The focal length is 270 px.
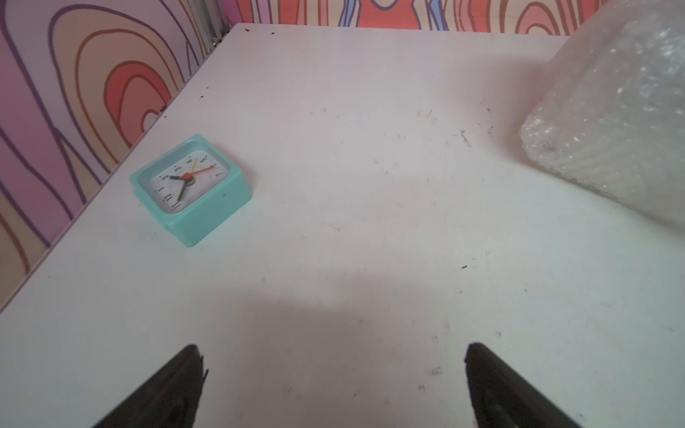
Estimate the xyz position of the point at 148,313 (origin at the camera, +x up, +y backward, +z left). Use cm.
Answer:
(-5.9, -16.8, 12.3)

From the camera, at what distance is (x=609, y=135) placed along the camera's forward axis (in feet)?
0.56

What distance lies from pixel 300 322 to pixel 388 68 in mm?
283

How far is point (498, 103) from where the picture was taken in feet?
0.91

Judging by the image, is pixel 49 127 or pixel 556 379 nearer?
pixel 556 379

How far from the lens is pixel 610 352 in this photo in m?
0.16

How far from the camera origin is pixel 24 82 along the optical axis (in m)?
0.21

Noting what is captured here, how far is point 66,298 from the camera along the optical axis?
173 mm

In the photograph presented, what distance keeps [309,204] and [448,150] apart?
0.13m

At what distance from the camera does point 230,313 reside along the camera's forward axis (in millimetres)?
167

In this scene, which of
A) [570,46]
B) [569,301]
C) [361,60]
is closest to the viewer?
[569,301]

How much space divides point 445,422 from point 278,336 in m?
0.10

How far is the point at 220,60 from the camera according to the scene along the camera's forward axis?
33.9cm

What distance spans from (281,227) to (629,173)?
0.766 feet

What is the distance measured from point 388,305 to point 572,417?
3.90 inches

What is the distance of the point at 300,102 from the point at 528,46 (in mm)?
292

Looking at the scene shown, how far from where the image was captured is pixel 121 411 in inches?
2.53

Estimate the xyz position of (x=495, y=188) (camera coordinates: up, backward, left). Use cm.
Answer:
(1.9, -21.9, -12.0)

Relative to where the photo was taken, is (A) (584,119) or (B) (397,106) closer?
(A) (584,119)

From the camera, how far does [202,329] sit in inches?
6.39

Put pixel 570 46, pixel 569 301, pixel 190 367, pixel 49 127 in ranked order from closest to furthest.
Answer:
pixel 190 367, pixel 569 301, pixel 570 46, pixel 49 127

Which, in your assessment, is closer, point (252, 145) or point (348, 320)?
point (348, 320)

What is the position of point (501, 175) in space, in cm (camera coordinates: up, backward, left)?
(2.9, -22.6, -12.9)
